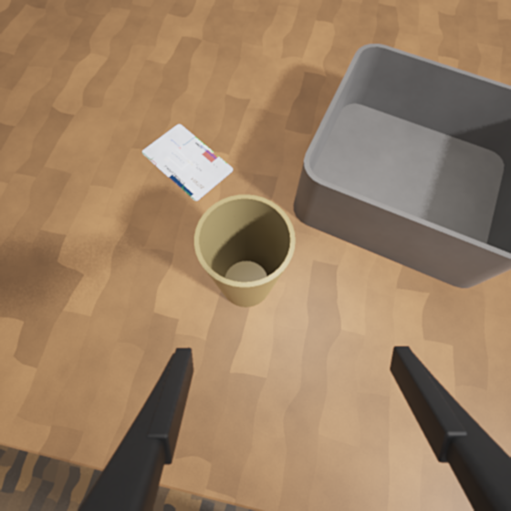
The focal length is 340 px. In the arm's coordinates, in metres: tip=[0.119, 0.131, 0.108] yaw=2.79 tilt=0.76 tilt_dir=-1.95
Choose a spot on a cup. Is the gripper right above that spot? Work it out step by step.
Cup: at (245, 246)
Going straight down, the gripper lands at: (266, 375)
Gap right in the image: about -0.018 m
Gap up in the image: about 0.103 m
Image right, in the arm's axes = (cos(yaw), sin(yaw)) = (cos(2.79), sin(2.79)) = (-0.939, 0.344)
Image up, in the arm's axes = (-sin(yaw), cos(yaw)) = (-0.344, -0.939)
Move = gap right * image right + gap up * image up = -0.018 * (-0.939, 0.344) + 0.103 * (-0.344, -0.939) = (-0.019, -0.103) m
Goal = tip + move = (0.119, 0.131) + (-0.019, -0.103) = (0.100, 0.028) m
Distance to move = sqrt((-0.019)^2 + (-0.103)^2) = 0.105 m
Lined up (within 0.02 m)? 0.105 >= 0.02, so no
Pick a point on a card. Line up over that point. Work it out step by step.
Card: at (187, 161)
Going straight down, the gripper lands at: (266, 375)
Gap right in the image: about -0.079 m
Gap up in the image: about 0.214 m
Image right, in the arm's axes = (cos(yaw), sin(yaw)) = (cos(2.79), sin(2.79)) = (-0.939, 0.344)
Image up, in the arm's axes = (-sin(yaw), cos(yaw)) = (-0.344, -0.939)
Move = gap right * image right + gap up * image up = -0.079 * (-0.939, 0.344) + 0.214 * (-0.344, -0.939) = (0.001, -0.228) m
Goal = tip + move = (0.119, 0.131) + (0.001, -0.228) = (0.120, -0.097) m
Distance to move = sqrt(0.001^2 + (-0.228)^2) = 0.228 m
Lined up to begin with (within 0.02 m)? 0.228 >= 0.02, so no
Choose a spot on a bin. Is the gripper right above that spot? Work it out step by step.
Bin: at (414, 166)
Going straight down, the gripper lands at: (266, 375)
Gap right in the image: about 0.161 m
Gap up in the image: about 0.207 m
Image right, in the arm's axes = (cos(yaw), sin(yaw)) = (cos(2.79), sin(2.79)) = (-0.939, 0.344)
Image up, in the arm's axes = (-sin(yaw), cos(yaw)) = (-0.344, -0.939)
Move = gap right * image right + gap up * image up = 0.161 * (-0.939, 0.344) + 0.207 * (-0.344, -0.939) = (-0.222, -0.139) m
Goal = tip + move = (0.119, 0.131) + (-0.222, -0.139) = (-0.103, -0.008) m
Distance to move = sqrt((-0.222)^2 + (-0.139)^2) = 0.262 m
Lined up (within 0.02 m)? 0.262 >= 0.02, so no
